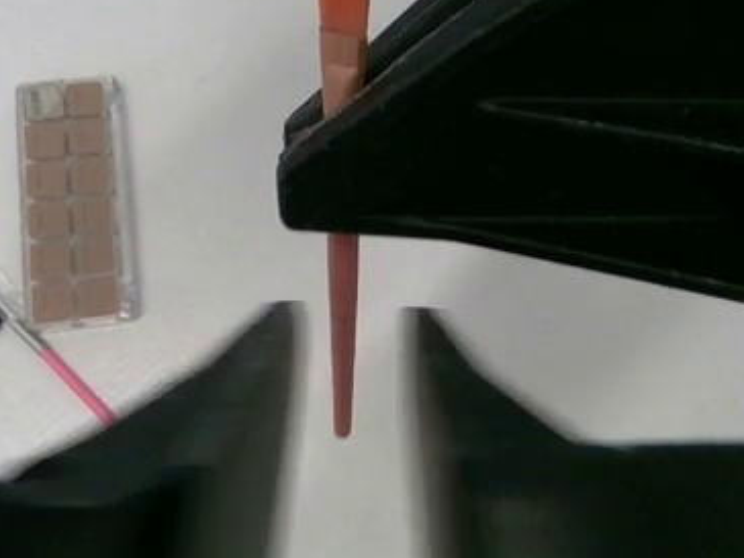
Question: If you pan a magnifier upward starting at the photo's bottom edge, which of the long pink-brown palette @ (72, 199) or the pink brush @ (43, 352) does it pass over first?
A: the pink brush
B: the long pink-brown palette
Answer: A

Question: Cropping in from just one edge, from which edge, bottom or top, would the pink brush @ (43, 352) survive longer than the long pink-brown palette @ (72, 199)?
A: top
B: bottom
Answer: A

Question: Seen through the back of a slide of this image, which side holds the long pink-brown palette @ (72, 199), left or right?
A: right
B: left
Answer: A

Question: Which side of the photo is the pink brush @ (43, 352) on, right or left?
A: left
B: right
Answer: A

